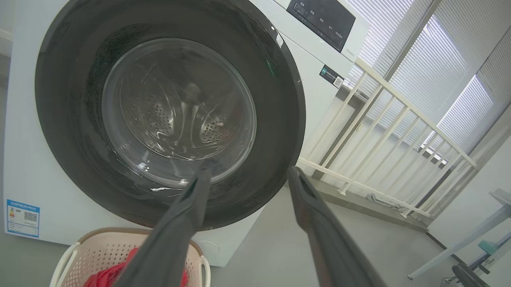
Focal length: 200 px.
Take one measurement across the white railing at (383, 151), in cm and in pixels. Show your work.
Real span: about 93.7 cm
Edges: (350, 190), (420, 110)
Apparent span = sqrt((420 - 350)^2 + (190 - 110)^2) = 106 px
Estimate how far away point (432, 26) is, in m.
1.478
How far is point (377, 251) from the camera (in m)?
1.349
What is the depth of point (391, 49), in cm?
152.6
